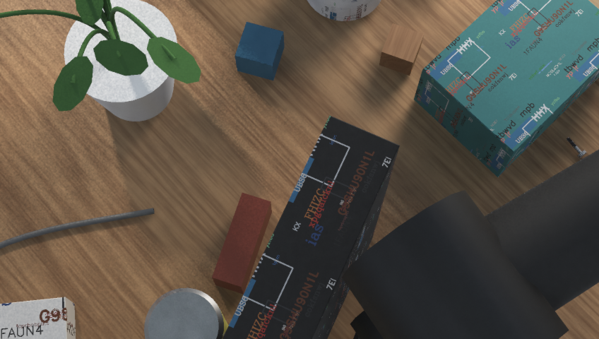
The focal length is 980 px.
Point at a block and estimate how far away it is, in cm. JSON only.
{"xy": [401, 49], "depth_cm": 97.5}
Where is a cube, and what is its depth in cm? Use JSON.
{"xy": [259, 51], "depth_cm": 96.9}
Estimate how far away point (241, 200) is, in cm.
92.3
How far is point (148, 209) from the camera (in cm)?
95.7
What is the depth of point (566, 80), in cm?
91.6
